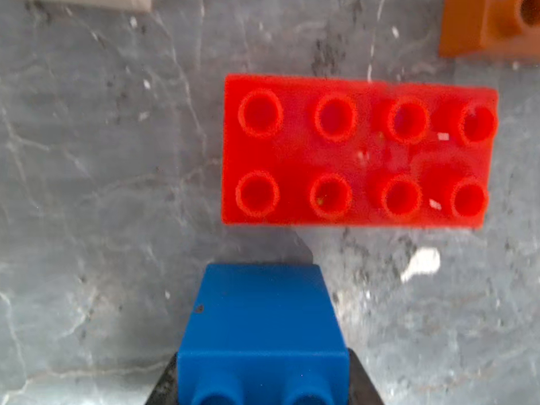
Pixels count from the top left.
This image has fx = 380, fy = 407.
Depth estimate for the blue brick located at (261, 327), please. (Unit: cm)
Maybe 7.9 cm.
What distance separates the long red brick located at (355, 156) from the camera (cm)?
Roughly 8.7 cm from the viewpoint.
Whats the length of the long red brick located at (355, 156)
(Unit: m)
About 0.063 m, I think.
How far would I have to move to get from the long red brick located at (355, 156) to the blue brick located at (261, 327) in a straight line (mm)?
Looks like 40 mm.
